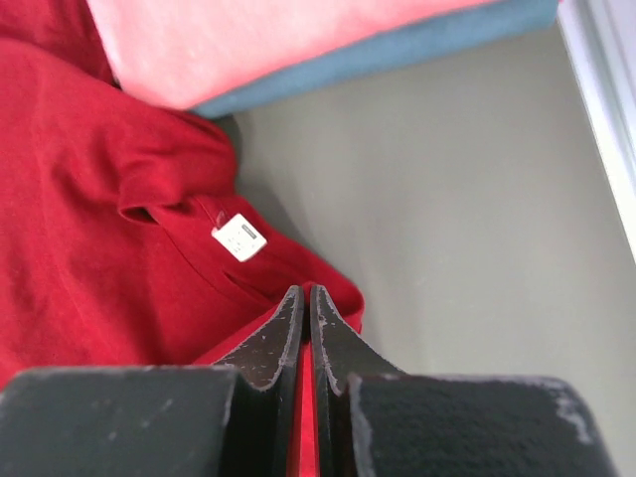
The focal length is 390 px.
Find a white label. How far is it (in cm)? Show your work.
Position in the image: (239, 237)
Edges: (225, 223), (255, 253)
Size in the image = sqrt((255 - 225)^2 + (253 - 223)^2) = 42 px
True size ≈ 2.5 cm
Depth = focal length * true size / size in the image = 390 * 2.5 / 42 = 23.2 cm
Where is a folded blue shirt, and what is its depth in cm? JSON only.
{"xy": [417, 45], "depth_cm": 20.4}
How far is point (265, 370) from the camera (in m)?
0.075
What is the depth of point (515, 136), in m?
0.239
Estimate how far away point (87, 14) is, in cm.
23.9
